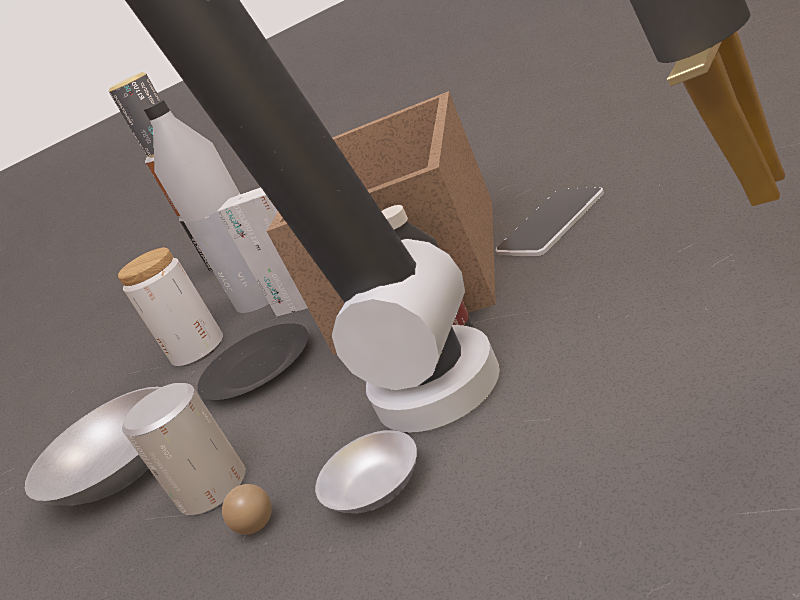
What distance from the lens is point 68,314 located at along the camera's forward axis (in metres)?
1.507

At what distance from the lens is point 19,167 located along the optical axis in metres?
4.457

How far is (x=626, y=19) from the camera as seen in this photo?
1.696 metres

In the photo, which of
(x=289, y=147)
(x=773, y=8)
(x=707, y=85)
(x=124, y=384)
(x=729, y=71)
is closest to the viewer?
(x=707, y=85)

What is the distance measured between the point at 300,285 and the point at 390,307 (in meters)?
0.241

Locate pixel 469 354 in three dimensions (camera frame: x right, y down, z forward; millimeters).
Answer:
(65, 51, 725)

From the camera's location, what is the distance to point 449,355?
714mm

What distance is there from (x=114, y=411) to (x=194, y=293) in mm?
189

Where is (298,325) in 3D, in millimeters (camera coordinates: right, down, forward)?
(-129, 32, 988)

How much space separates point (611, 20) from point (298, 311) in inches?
43.92

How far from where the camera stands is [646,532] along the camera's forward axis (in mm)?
516

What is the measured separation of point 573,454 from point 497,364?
0.496 ft

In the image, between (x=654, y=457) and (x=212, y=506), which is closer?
(x=654, y=457)

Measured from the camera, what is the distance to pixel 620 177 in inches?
39.78

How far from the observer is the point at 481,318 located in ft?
2.775

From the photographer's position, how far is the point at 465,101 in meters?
1.658

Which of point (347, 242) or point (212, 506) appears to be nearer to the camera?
point (347, 242)

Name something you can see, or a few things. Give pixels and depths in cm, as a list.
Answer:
- can (184, 448): 70.9 cm
